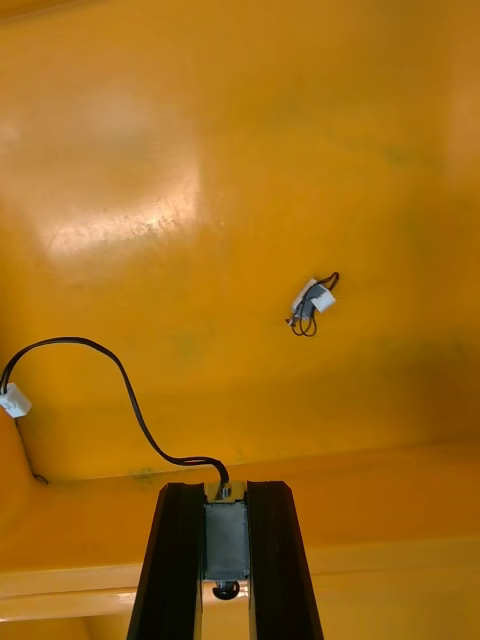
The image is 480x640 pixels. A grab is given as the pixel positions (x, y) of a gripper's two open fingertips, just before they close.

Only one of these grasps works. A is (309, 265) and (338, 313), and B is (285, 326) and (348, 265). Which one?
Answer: A

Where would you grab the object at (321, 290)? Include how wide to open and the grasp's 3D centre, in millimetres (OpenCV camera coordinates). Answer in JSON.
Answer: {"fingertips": [[296, 259], [335, 332]], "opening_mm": 48, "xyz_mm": [48, -8, 218]}

